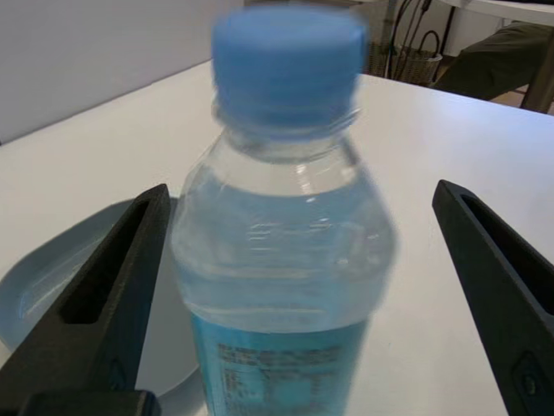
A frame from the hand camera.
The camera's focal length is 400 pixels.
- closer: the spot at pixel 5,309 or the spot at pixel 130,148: The spot at pixel 5,309
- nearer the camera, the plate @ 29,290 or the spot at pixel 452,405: The spot at pixel 452,405
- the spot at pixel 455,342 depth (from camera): 8.7 inches
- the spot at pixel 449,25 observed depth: 89.3 inches
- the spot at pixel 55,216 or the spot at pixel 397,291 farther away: The spot at pixel 55,216
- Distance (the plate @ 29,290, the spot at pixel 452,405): 9.3 inches
